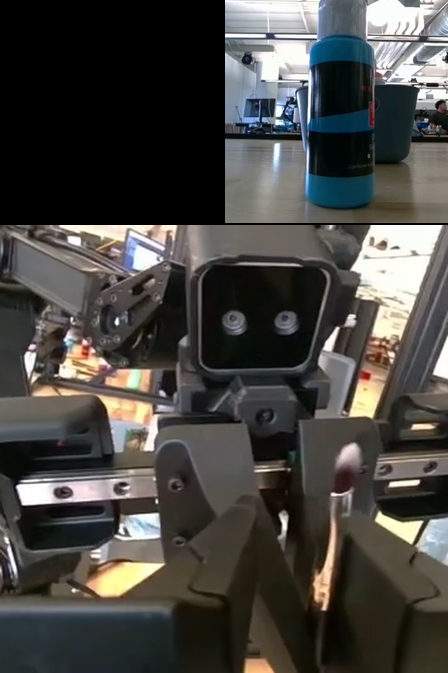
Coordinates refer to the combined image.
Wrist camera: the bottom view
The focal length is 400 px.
What lateral correction lines the TCP up with the thin paintbrush @ 334,524 (millimetres)? Reply in plain English.
Just about 8 millimetres right.

